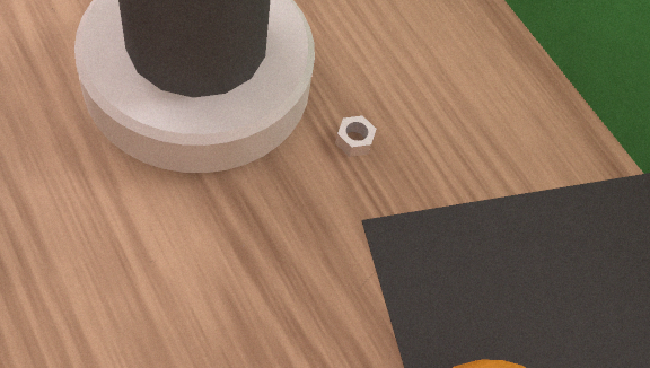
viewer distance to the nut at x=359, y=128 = 456 millimetres
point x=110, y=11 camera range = 438 millimetres
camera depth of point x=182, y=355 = 385 millimetres
